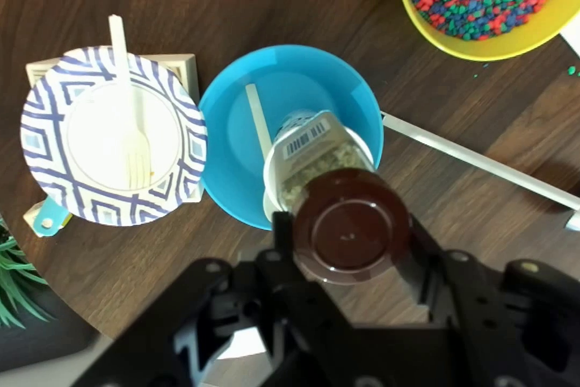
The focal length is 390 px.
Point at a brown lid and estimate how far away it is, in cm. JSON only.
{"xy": [350, 226], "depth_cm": 14.4}
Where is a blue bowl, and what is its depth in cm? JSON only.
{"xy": [303, 78], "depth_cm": 39.3}
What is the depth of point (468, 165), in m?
0.45
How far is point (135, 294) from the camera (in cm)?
50.6
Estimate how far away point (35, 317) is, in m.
1.10
